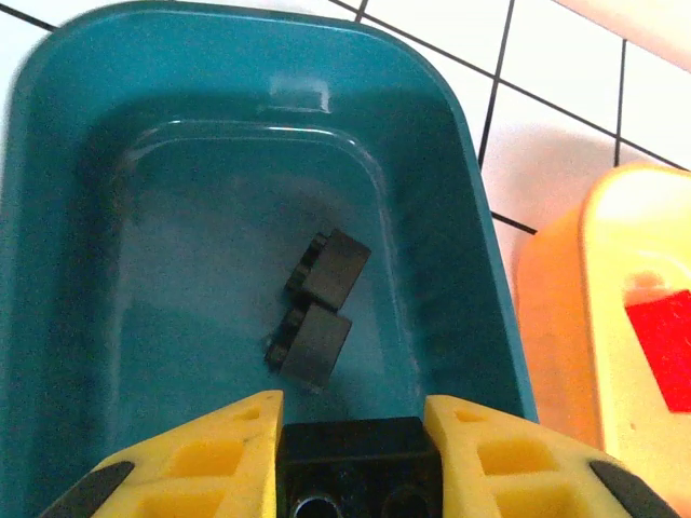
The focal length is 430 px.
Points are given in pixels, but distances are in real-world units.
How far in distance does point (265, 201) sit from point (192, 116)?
5.3cm

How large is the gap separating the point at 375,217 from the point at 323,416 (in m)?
0.10

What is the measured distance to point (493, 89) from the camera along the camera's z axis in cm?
28.0

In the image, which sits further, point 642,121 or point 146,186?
point 642,121

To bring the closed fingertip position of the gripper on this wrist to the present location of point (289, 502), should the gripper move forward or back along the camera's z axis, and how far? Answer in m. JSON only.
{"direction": "back", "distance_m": 0.021}

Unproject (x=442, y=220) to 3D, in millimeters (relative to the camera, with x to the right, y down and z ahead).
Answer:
(44, -18, 189)

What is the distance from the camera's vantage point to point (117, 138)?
0.19 metres

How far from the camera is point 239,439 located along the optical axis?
0.07m

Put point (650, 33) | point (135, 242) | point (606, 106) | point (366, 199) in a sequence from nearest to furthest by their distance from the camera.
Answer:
point (135, 242), point (366, 199), point (606, 106), point (650, 33)

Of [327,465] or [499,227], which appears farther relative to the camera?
[499,227]

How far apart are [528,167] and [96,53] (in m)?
0.24

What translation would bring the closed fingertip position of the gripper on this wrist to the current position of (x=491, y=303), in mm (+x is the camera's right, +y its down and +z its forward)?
(55, -18, 68)

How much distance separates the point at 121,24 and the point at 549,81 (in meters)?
0.27

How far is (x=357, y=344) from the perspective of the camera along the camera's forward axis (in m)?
0.20

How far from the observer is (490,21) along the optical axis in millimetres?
298

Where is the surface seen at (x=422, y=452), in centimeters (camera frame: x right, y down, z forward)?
(1.4, 3.3, 7.3)

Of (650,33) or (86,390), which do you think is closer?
(86,390)

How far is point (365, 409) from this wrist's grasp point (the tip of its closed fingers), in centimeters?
10.7

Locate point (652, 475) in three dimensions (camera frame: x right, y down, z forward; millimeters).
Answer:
(166, 115, 227)

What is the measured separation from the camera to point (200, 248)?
0.644ft

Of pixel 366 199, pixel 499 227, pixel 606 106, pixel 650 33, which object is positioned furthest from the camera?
pixel 650 33

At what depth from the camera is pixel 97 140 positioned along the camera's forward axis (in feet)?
0.58

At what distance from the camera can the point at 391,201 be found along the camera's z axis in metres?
0.22

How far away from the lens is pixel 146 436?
170mm

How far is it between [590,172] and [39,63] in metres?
0.30

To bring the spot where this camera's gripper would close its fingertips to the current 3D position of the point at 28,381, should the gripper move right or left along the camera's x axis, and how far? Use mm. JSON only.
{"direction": "left", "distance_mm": 92}
